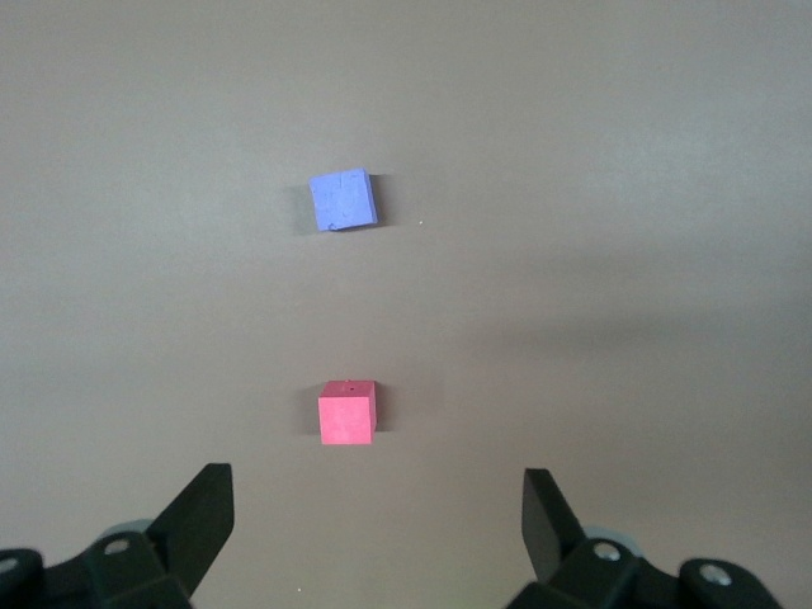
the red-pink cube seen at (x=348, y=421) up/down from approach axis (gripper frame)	4 inches down
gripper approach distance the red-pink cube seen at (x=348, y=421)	16 inches
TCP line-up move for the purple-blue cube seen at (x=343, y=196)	2 inches left and 6 inches up
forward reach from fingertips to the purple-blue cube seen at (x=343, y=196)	15 inches
